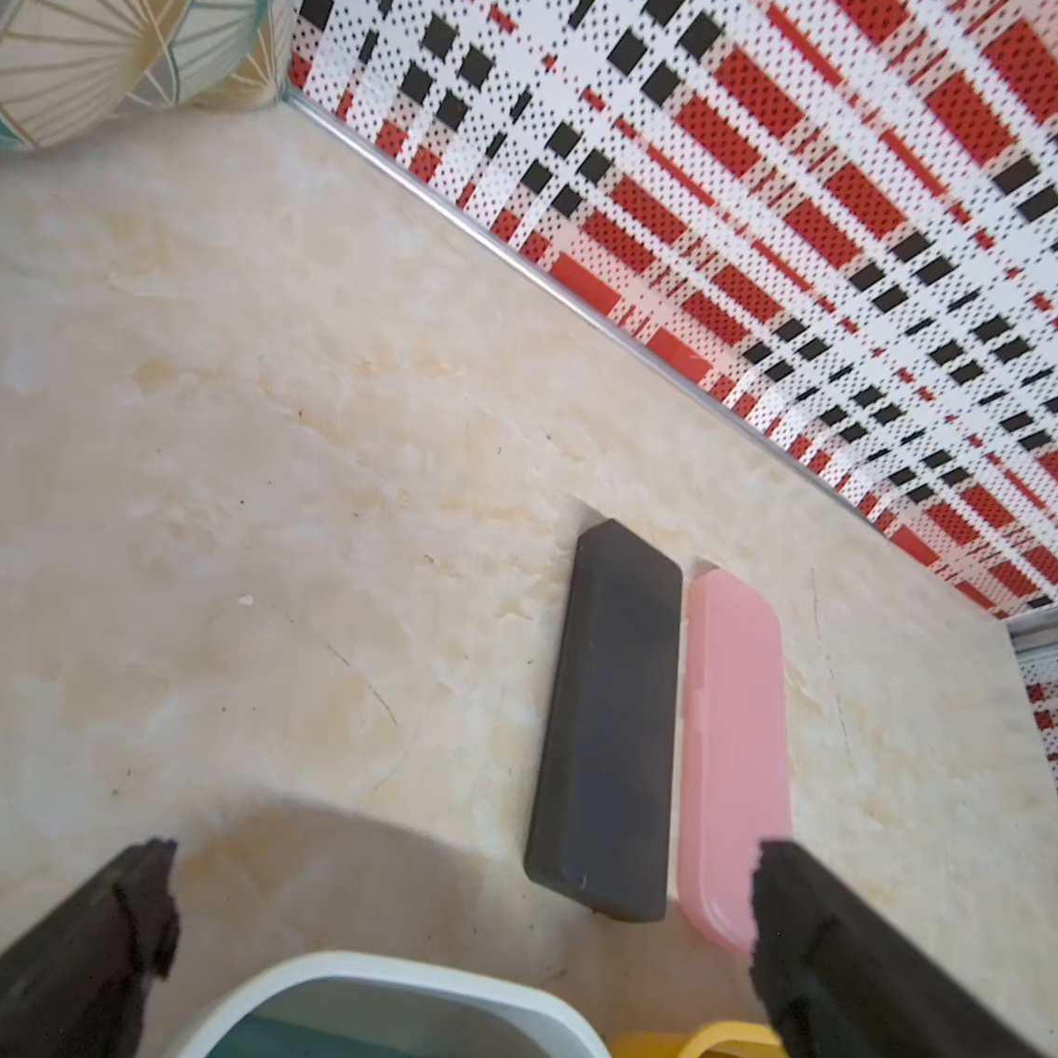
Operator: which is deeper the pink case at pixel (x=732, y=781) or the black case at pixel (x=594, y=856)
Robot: That's the pink case.
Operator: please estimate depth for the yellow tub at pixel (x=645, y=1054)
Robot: I'd estimate 0.245 m.
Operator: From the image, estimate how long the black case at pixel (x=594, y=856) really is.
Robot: It measures roughly 0.194 m.
